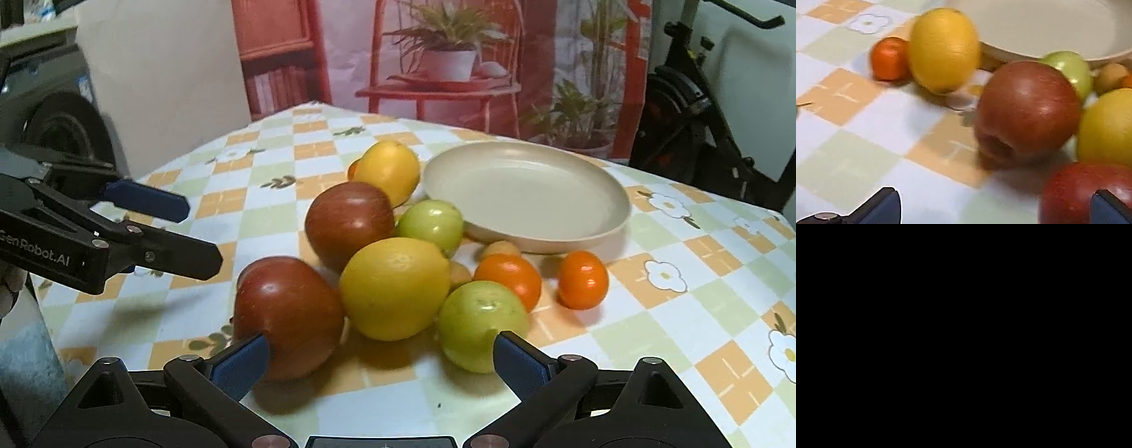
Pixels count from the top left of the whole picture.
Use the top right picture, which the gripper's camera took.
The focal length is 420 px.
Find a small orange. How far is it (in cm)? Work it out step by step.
Position in the image: (891, 58)
Edge pixels: (886, 36), (891, 83)
Size in the image = √((891 − 886)² + (83 − 36)²) = 47 px
Actual size ≈ 3.7 cm
Distance from the camera = focal length × actual size / size in the image = 420 × 3.7 / 47 = 33.1 cm
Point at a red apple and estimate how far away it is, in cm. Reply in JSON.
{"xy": [1064, 214], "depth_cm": 17.8}
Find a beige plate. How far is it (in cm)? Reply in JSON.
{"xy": [1051, 16], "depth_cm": 41.4}
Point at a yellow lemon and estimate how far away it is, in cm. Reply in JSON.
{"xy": [1120, 130], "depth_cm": 22.7}
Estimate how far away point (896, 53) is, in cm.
31.7
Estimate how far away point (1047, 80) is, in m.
0.235
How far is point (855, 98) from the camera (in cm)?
30.9
